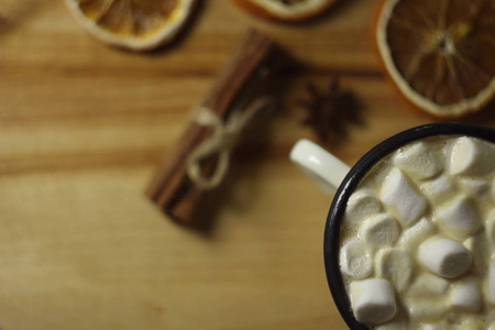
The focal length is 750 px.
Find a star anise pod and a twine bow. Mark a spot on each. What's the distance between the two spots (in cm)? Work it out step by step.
Star anise pod: pixel (331, 112), depth ≈ 33.1 cm
Twine bow: pixel (219, 141), depth ≈ 32.3 cm
Offset across the image ≈ 5.1 cm
Depth offset = 33.1 - 32.3 = 0.8 cm
Straight-line distance = √(offset across the image² + depth offset²) = √(5.1² + 0.8²) = 5.2 cm
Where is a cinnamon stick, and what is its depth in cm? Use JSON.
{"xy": [222, 102], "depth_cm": 32.4}
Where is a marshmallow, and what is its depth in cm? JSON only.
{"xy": [403, 197], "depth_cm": 24.4}
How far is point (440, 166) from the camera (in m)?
0.248
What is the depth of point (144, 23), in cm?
33.2
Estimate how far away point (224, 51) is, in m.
0.337
